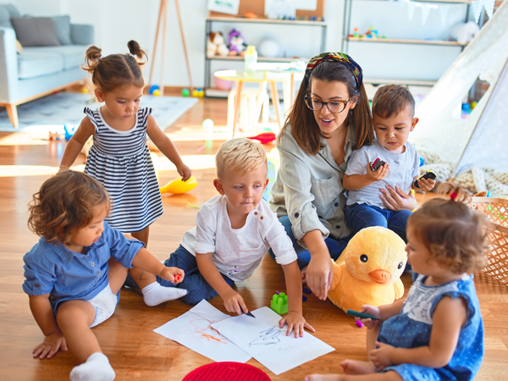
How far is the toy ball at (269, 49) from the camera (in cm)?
471.5
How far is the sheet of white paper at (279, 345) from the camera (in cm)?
114.0
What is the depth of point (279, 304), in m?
1.273
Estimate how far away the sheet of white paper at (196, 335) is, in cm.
116.7
